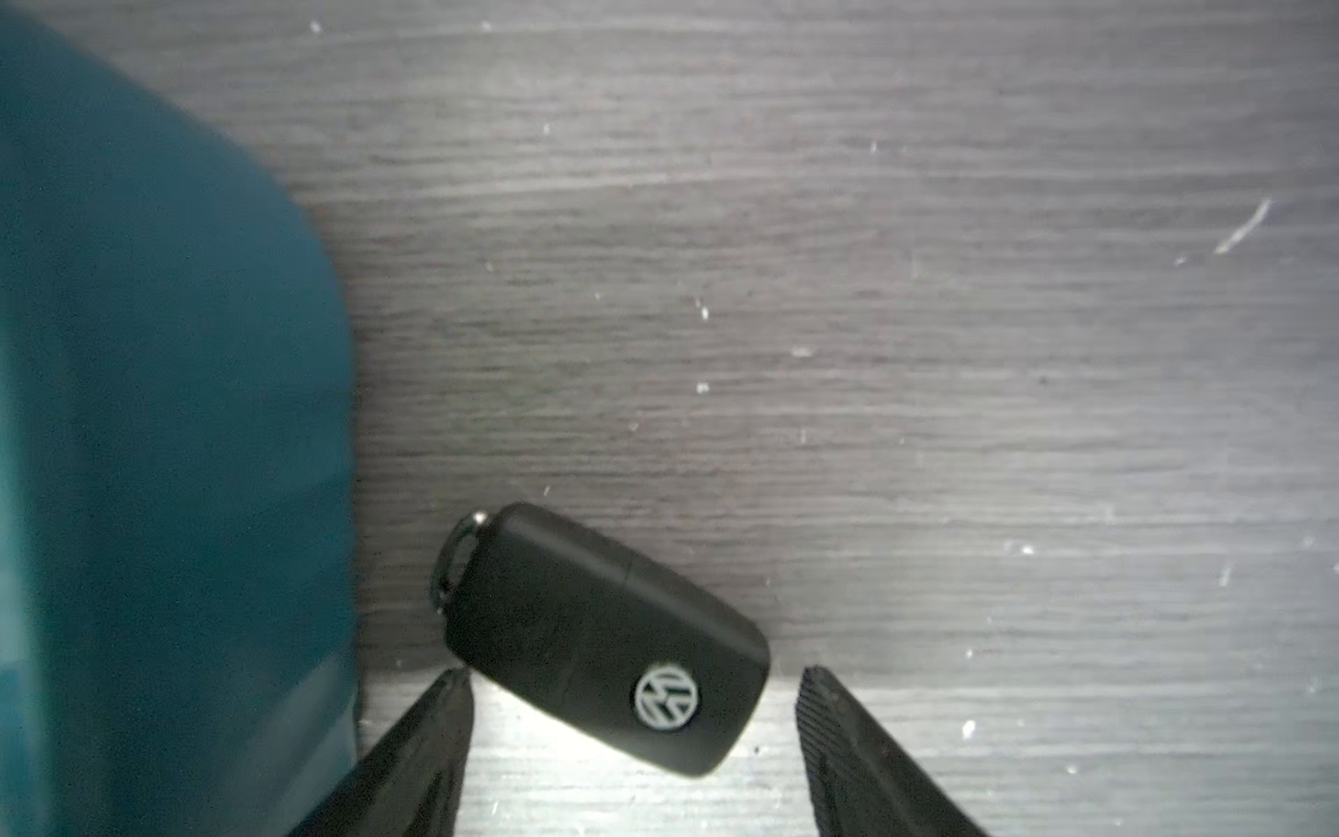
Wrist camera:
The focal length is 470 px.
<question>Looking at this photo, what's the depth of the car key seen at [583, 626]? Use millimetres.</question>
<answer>Approximately 92 mm.</answer>
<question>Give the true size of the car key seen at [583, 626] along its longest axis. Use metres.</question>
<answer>Approximately 0.073 m.</answer>
